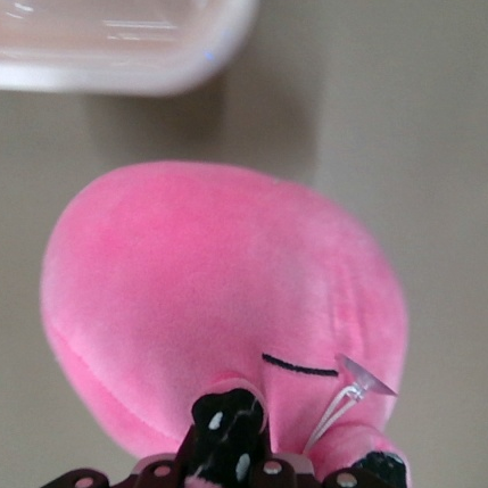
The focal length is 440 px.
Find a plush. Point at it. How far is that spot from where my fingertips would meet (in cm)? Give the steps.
Where the fingertips would meet: pixel (230, 433), depth: about 16.4 cm
Plush: pixel (213, 294), depth: about 20.8 cm
Forward = object depth - fingertip depth = 20.8 - 16.4 = 4.4 cm
Right of the fingertips: about -1.1 cm
Down from the fingertips: about -5.0 cm
Total distance = sqrt(forward^2 + right^2 + down^2) = sqrt(4.4^2 + (-1.1)^2 + (-5.0)^2) = 6.8 cm
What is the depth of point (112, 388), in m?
0.195
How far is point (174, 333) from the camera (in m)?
0.200
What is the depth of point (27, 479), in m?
0.619
